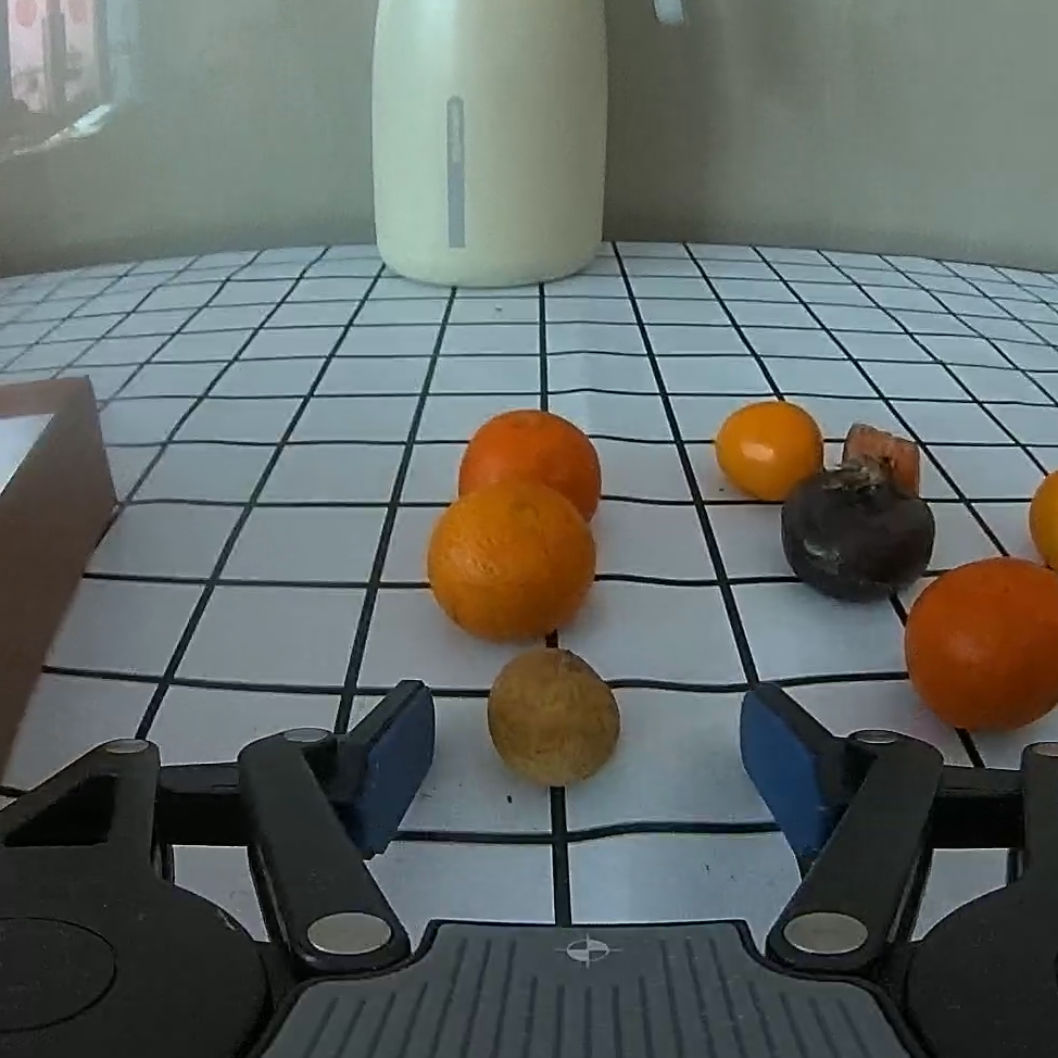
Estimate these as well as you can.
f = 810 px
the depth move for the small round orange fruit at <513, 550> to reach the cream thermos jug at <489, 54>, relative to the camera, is farther
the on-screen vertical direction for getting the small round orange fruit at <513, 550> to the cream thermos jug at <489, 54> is up
